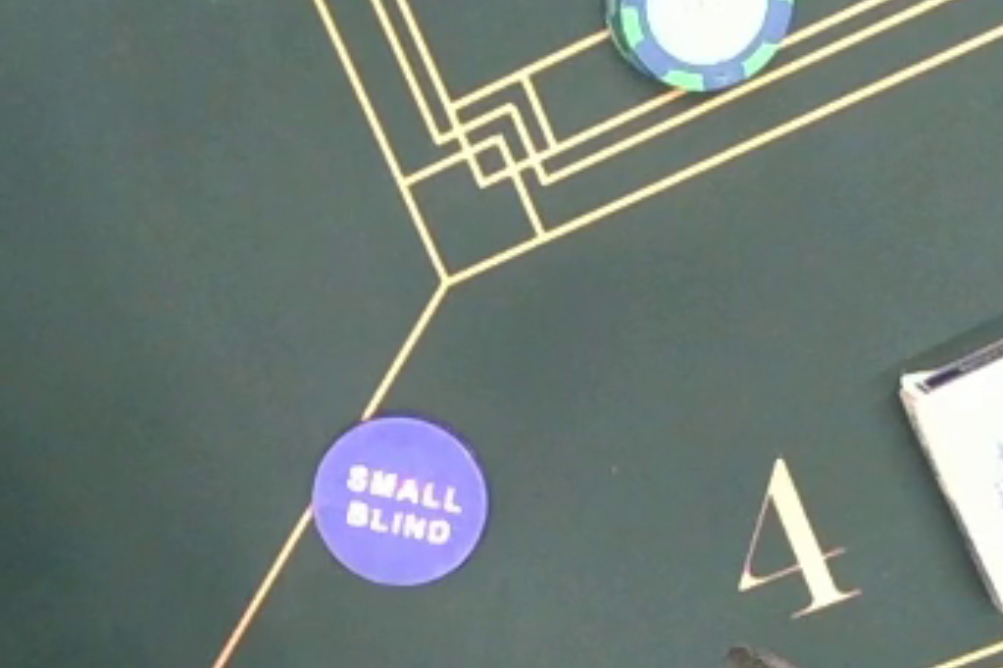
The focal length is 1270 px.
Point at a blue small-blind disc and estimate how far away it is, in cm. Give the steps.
Pixel: (398, 501)
Opposite edges: (313, 501), (489, 501)
Span in pixels = 489 - 313 = 176 px
Real span: about 4.8 cm
Distance from the camera = focal length * real span / span in pixels = 1270 * 4.8 / 176 = 34.6 cm
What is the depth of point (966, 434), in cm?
30.9
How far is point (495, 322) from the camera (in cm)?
33.3
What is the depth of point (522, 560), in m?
0.348
